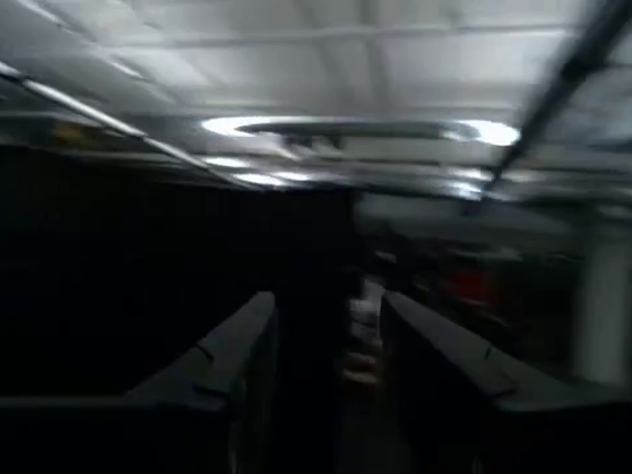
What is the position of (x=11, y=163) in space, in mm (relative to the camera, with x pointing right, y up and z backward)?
(-1060, 254, -1416)

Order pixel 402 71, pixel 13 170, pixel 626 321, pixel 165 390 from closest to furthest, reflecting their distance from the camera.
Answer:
1. pixel 165 390
2. pixel 13 170
3. pixel 402 71
4. pixel 626 321

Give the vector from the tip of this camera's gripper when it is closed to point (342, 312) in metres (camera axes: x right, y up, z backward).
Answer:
(0.085, -0.237, -1.342)

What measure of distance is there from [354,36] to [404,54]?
26.0 cm

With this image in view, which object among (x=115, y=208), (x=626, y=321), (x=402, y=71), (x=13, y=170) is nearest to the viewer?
(x=13, y=170)

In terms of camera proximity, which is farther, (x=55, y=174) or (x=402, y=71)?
(x=402, y=71)

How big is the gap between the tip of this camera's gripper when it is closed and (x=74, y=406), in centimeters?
8.0

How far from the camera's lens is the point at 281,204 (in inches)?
61.10

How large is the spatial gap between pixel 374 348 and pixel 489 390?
9.389 feet

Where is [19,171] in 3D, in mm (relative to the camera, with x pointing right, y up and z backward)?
(-1033, 227, -1419)

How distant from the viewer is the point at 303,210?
1.51 metres

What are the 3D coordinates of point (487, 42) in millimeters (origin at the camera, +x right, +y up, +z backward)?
(723, 821, -1837)

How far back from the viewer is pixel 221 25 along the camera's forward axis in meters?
1.92

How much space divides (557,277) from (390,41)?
454.8 centimetres

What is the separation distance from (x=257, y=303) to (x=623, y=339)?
6.36 m

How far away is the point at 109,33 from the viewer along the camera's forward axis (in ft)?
6.80

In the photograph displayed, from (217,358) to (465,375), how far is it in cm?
4.0

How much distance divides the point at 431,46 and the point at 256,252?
120.3 centimetres

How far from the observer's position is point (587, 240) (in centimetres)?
531.9

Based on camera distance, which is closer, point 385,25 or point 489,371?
point 489,371

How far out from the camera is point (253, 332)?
0.08m

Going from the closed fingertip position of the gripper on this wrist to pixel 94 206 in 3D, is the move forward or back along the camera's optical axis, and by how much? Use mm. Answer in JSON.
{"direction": "forward", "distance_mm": 1450}

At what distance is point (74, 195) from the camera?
1.51 meters

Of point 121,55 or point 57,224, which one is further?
point 121,55

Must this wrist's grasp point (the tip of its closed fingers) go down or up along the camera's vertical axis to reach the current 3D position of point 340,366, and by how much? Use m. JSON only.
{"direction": "down", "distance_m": 0.416}

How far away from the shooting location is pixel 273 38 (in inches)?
78.38

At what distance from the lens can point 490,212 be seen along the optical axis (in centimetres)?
550.9
